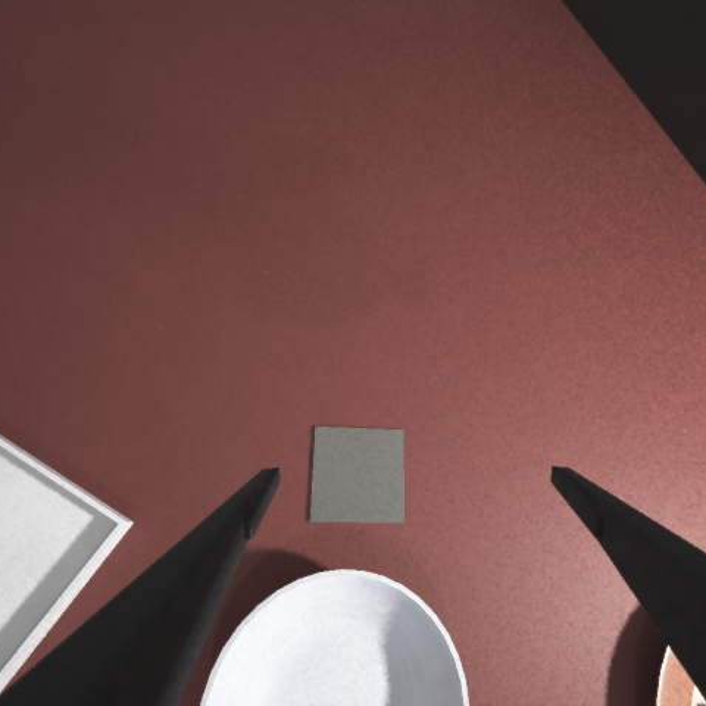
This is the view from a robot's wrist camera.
Robot, is the spot at pixel (156, 297) under 0.21 m from your finger tips?
=> no
How far should the end effector advance along its axis to be level with the spot at pixel (522, 127)?
=> approx. 0.370 m
Left or right: which way must the jaws travel to line up with the tile?
=> left
Relative to the TCP, is the spot at pixel (433, 624) off to the right?
=> yes
Please state the horizontal and vertical adjustment that aligns the gripper's axis with the spot at pixel (522, 127).
=> 0.132 m right and 0.210 m up
Report the tile's offset above or below the gripper's aim line in the gripper frame.
=> 0.074 m down
